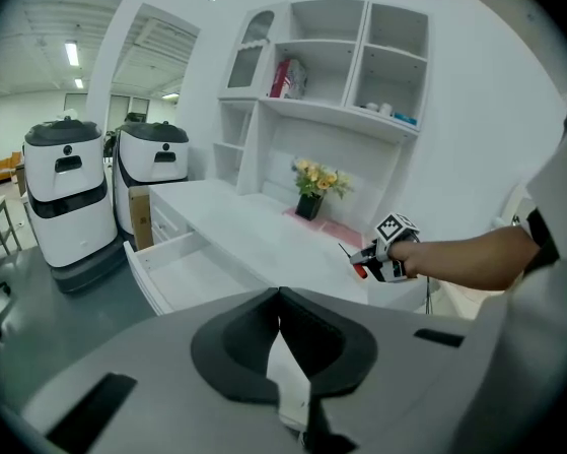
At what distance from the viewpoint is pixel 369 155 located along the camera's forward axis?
677 millimetres

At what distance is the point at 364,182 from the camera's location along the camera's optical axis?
0.73 meters

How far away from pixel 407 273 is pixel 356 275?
20.1cm

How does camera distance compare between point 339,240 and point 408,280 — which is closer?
point 408,280

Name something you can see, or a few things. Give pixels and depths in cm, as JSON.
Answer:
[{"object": "open drawer", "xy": [195, 270], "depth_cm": 46.1}]

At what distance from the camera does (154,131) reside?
735mm

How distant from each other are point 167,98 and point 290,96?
4.49 metres

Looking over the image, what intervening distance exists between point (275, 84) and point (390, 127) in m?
0.59

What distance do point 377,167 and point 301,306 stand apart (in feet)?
2.73

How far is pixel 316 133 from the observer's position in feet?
2.48

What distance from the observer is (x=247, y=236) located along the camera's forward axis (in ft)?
1.67

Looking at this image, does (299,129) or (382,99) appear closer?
(382,99)

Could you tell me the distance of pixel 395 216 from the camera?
329mm

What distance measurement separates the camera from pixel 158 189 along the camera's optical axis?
0.60 m

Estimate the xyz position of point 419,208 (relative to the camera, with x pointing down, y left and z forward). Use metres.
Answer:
(-0.084, -0.702, 0.639)

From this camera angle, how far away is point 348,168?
74.5 centimetres

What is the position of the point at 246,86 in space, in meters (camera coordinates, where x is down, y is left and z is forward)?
(-0.706, 0.181, 0.584)

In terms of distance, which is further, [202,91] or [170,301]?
[202,91]
